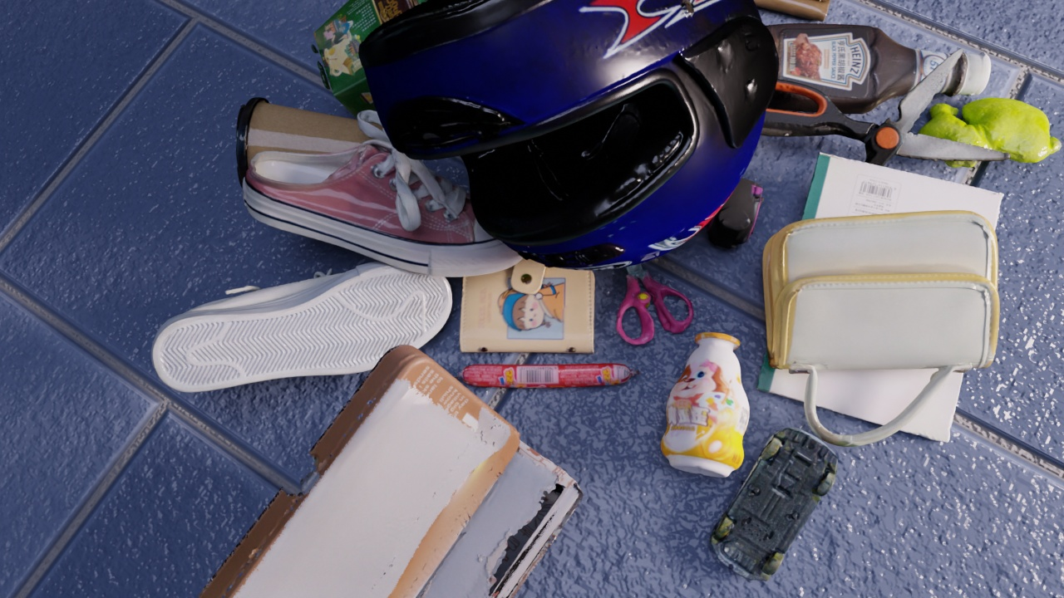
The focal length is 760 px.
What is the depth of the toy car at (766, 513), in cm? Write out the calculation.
Opposite edges: (816, 437), (734, 571)
Actual span across the view ≈ 12.0 cm
Span in pixels = √((816 − 734)² + (571 − 437)²) = 157 px
Depth = focal length × actual span / span in pixels = 760 × 12.0 / 157 = 58.1 cm
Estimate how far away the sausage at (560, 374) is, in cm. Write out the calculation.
Opposite edges: (461, 375), (635, 374)
Actual span across the view ≈ 14.6 cm
Span in pixels = √((635 − 461)² + (375 − 374)²) = 174 px
Depth = focal length × actual span / span in pixels = 760 × 14.6 / 174 = 63.8 cm
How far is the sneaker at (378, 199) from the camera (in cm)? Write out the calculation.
Opposite edges: (238, 165), (521, 259)
Actual span across the view ≈ 24.6 cm
Span in pixels = √((521 − 238)² + (259 − 165)²) = 298 px
Depth = focal length × actual span / span in pixels = 760 × 24.6 / 298 = 62.7 cm
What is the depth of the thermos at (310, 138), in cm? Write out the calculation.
Opposite edges: (237, 177), (367, 136)
Actual span across the view ≈ 12.4 cm
Span in pixels = √((367 − 237)² + (177 − 136)²) = 136 px
Depth = focal length × actual span / span in pixels = 760 × 12.4 / 136 = 69.3 cm
